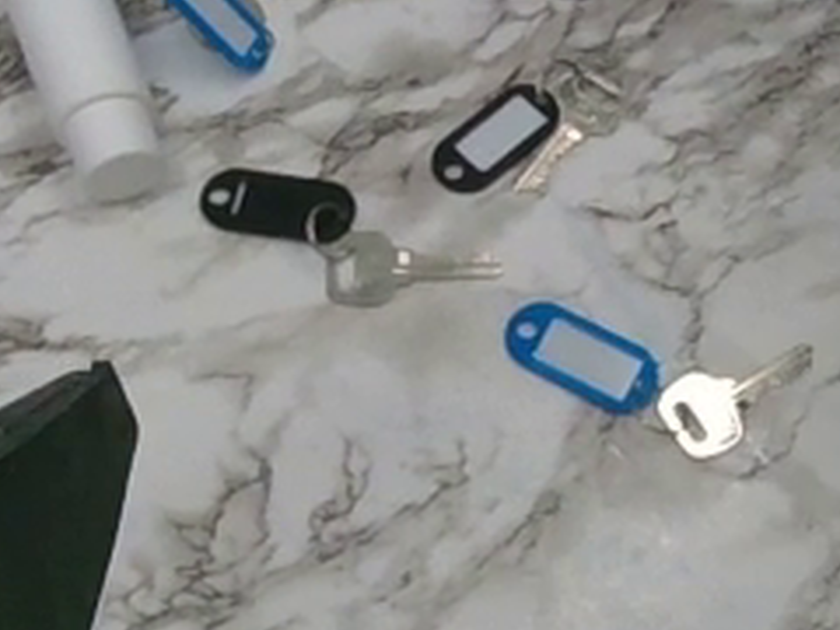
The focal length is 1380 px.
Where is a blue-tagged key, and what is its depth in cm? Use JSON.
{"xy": [582, 358], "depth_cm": 41.0}
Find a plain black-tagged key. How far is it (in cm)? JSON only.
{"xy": [274, 211], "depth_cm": 42.3}
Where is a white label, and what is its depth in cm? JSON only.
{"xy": [495, 131], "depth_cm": 44.8}
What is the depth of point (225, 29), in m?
0.443
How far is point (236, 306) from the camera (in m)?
0.410
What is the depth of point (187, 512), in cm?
37.8
